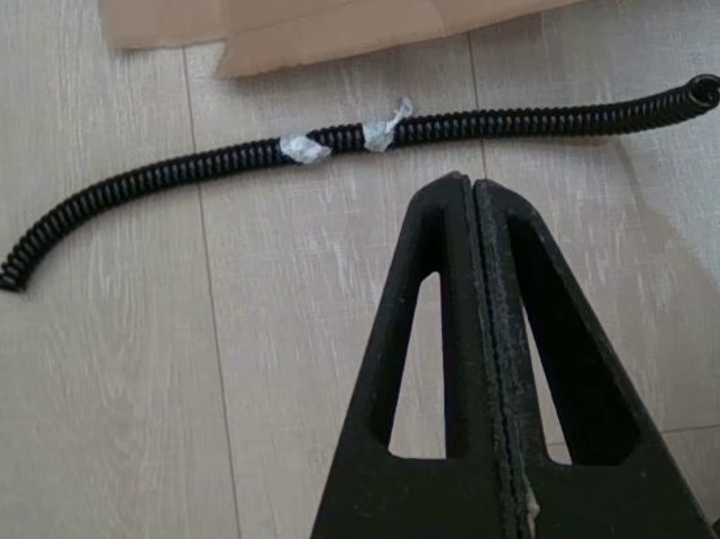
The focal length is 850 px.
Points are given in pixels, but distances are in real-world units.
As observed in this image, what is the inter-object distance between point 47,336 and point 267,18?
0.294 meters

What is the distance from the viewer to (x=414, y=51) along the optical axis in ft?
2.037

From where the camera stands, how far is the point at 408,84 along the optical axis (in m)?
0.622

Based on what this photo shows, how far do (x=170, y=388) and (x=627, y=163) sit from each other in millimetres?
379

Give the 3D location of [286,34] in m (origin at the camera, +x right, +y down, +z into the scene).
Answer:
(-0.053, -0.170, 0.613)

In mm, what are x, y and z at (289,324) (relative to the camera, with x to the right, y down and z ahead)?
(-52, 41, 641)

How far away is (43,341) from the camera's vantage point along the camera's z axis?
26.15 inches

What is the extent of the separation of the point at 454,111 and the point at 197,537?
1.231 ft

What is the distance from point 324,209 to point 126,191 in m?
0.148

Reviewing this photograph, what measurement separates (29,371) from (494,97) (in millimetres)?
411

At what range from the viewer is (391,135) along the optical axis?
604 mm

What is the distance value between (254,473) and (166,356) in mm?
110

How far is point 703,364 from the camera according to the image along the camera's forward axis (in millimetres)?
607

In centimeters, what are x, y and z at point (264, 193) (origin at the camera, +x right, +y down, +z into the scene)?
(-7.1, -5.7, 63.8)

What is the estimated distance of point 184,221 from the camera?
0.646 metres

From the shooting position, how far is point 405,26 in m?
0.568

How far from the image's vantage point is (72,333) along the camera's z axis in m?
0.661

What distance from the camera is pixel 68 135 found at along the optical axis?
2.144 feet
